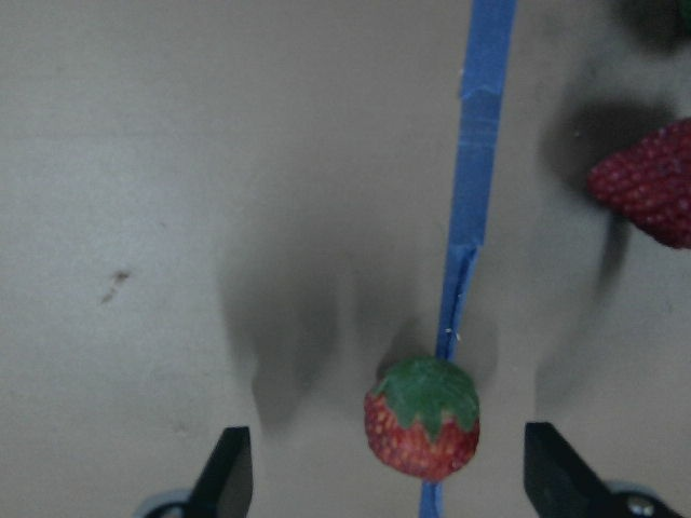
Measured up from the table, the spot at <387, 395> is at two centimetres.
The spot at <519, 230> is zero centimetres above the table.
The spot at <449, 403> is two centimetres above the table.
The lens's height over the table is thirteen centimetres.
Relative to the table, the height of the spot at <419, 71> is zero centimetres.
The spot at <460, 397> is two centimetres above the table.
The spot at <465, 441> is three centimetres above the table.
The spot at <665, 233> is two centimetres above the table.
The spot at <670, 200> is two centimetres above the table.
